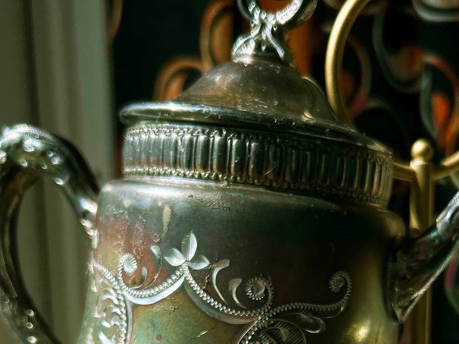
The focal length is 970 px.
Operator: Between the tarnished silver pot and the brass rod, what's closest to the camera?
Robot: The tarnished silver pot
